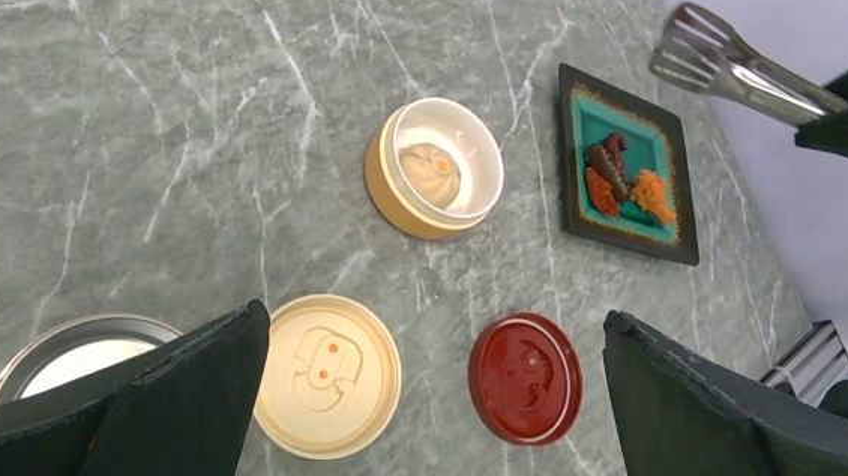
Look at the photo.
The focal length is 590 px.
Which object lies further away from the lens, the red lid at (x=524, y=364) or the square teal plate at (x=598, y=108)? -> Of the red lid at (x=524, y=364) and the square teal plate at (x=598, y=108), the one sitting further away is the square teal plate.
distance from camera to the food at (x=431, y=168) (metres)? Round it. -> The distance from the camera to the food at (x=431, y=168) is 0.49 metres.
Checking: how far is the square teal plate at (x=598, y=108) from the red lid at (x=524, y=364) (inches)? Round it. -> Going straight from the square teal plate at (x=598, y=108) to the red lid at (x=524, y=364) covers 13 inches.
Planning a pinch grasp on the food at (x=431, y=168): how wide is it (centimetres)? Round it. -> The true width of the food at (x=431, y=168) is 6 centimetres.
